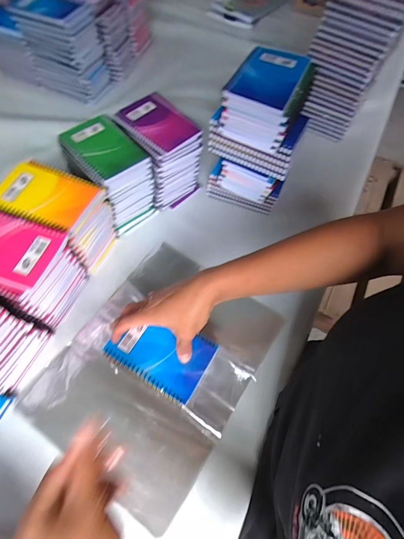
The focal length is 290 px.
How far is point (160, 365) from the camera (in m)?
0.386
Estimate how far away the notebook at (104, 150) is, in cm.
45.4
